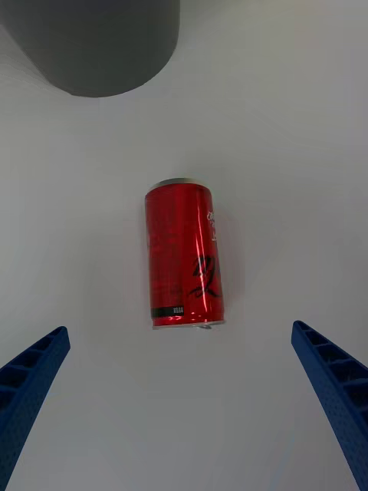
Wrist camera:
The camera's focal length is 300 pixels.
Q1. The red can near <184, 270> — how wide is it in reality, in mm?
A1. 49 mm

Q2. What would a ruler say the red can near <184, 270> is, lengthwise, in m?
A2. 0.103 m

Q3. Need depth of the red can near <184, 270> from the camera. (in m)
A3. 0.199 m

